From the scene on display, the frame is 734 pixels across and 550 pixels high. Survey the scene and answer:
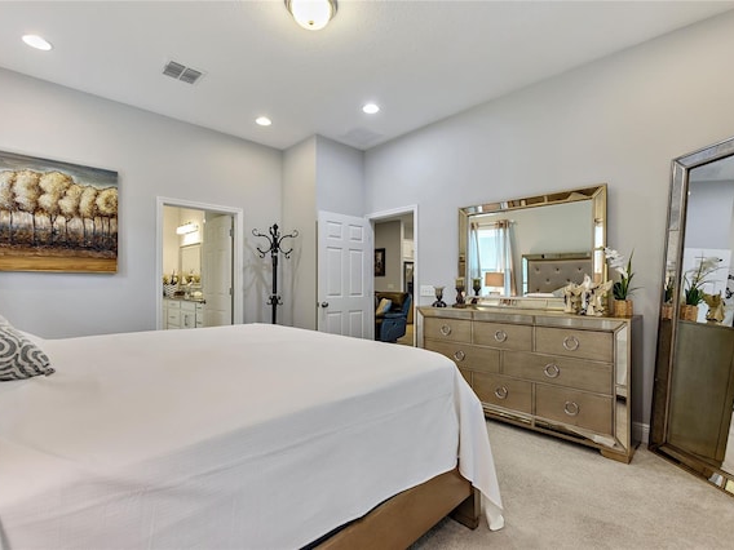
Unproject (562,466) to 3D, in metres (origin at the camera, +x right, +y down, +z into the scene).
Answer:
(1.21, 1.18, 2.18)

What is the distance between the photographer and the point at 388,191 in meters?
4.47

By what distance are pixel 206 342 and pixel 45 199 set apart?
2453mm

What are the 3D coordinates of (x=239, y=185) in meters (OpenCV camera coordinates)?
(-1.55, -1.10, 4.44)

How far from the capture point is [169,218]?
684 centimetres

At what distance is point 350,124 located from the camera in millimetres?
4037

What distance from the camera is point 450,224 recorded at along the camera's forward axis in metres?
3.81

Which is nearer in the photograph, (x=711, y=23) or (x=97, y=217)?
(x=711, y=23)

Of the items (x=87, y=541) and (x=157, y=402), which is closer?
(x=87, y=541)

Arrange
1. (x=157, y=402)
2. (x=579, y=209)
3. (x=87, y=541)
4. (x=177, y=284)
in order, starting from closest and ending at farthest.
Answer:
(x=87, y=541), (x=157, y=402), (x=579, y=209), (x=177, y=284)

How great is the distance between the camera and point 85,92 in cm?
341

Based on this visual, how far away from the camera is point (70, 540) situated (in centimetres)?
67

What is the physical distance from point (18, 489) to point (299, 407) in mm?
574

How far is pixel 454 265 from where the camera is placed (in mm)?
3764

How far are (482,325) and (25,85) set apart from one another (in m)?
4.38

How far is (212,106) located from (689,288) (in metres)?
4.30

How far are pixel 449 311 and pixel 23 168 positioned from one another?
3836 millimetres

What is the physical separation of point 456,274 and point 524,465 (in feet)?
6.39

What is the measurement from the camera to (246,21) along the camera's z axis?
247 cm

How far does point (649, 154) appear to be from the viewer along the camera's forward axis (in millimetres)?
2580

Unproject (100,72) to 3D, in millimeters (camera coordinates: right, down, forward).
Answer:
(-2255, -1712, 3099)

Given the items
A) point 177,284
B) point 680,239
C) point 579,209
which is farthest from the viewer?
point 177,284

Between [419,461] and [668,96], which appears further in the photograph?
[668,96]
